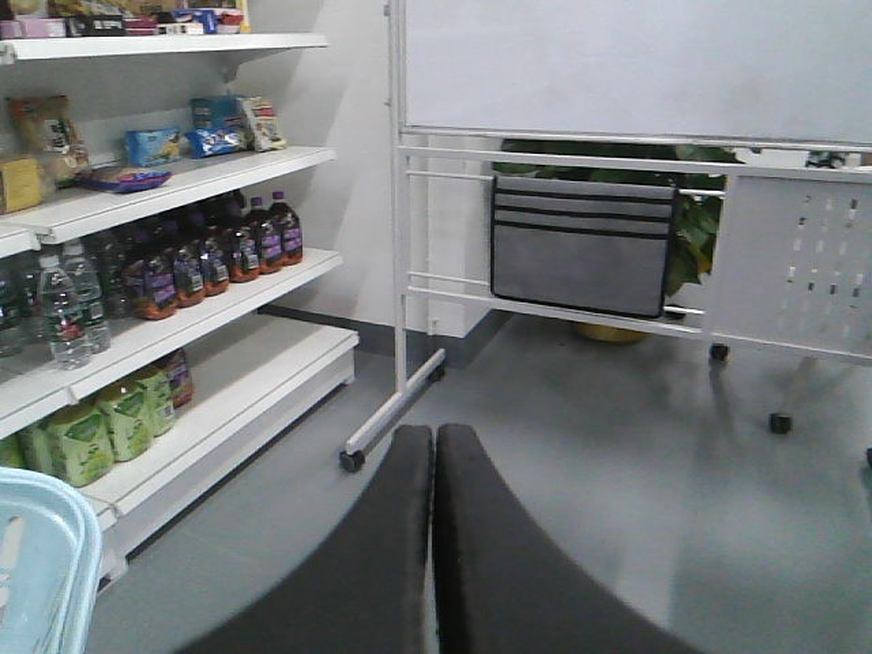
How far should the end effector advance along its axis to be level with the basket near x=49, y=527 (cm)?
21.4
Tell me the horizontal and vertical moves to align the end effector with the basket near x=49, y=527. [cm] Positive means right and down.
[-21.5, 18.4]
